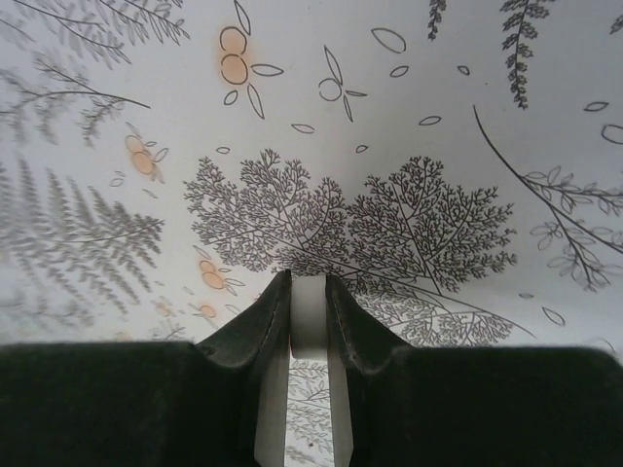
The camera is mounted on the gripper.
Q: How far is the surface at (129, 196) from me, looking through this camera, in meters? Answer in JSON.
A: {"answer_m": 0.168}
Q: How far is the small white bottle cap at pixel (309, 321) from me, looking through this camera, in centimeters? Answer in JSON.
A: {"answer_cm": 13.1}
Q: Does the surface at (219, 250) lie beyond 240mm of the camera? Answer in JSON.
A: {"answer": false}
